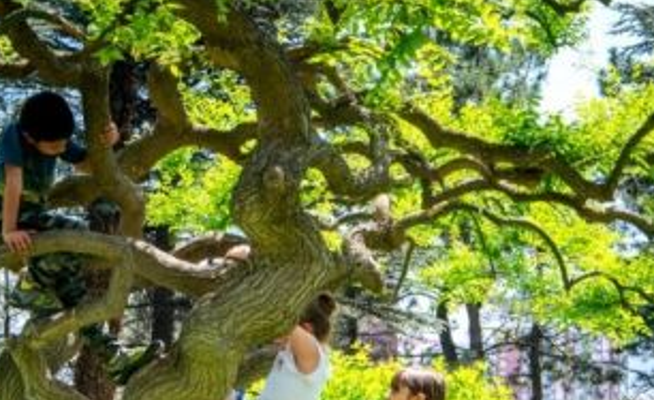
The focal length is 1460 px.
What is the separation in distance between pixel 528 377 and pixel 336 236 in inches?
767

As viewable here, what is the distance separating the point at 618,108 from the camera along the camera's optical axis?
978 centimetres

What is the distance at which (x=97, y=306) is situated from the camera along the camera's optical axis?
251 inches

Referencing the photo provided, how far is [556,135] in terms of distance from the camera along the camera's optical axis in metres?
8.86

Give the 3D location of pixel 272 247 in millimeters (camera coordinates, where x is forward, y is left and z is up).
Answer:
(6889, 258, -223)

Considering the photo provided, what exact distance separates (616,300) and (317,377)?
528 centimetres

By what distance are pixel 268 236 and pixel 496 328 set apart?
22377mm

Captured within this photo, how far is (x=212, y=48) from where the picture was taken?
7414 mm

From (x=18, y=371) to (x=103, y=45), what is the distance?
190 centimetres

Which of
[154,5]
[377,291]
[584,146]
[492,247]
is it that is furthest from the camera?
[492,247]

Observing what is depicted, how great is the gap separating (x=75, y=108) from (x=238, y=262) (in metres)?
16.7

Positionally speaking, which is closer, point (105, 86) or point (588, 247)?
point (105, 86)

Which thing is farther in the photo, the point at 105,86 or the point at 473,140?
the point at 473,140

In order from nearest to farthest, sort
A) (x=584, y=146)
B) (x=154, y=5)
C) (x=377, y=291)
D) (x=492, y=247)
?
(x=154, y=5), (x=377, y=291), (x=584, y=146), (x=492, y=247)

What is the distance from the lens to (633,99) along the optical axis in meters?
9.88

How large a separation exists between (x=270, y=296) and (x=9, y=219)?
1237 mm

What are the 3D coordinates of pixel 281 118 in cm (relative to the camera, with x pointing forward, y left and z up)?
(715, 23, 40)

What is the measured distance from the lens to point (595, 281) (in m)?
11.7

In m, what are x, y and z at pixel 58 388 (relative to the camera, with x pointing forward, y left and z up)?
(7.09, 1.31, -0.92)

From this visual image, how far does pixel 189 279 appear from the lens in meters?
7.22

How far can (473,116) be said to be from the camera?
9.97m

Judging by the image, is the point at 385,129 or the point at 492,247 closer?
the point at 385,129

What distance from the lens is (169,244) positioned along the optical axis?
68.3ft
